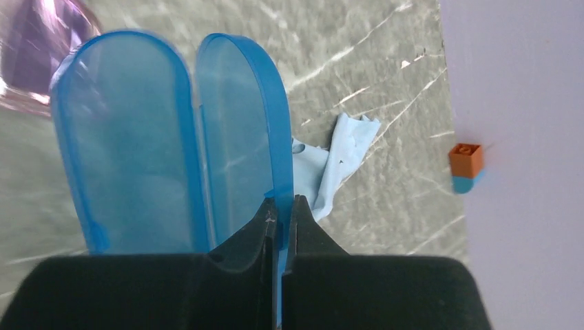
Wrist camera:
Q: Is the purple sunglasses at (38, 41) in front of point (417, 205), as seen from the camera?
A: Yep
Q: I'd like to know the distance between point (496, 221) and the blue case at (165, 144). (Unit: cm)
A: 48.4 cm
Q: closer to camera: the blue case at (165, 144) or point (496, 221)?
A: The blue case at (165, 144)
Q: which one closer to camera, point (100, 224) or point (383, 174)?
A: Point (100, 224)
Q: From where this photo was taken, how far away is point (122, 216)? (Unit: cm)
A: 18.1 cm
